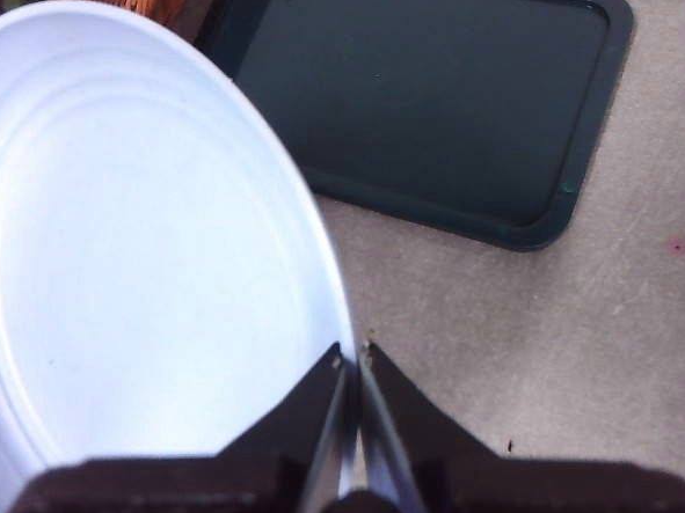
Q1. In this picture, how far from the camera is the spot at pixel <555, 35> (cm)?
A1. The depth is 30.9 centimetres.

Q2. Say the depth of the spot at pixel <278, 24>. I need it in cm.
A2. About 36.3 centimetres from the camera.

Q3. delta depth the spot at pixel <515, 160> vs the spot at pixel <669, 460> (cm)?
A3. 5.1 centimetres farther.

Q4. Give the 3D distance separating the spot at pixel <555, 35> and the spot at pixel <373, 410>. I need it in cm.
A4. Roughly 28.9 centimetres in a straight line.

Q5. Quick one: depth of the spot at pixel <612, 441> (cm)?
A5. Looks like 25.4 centimetres.

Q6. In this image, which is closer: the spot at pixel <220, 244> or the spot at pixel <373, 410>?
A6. It's the spot at pixel <373, 410>.

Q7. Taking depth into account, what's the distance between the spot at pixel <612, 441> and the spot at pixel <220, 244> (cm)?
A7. roughly 21.5 centimetres

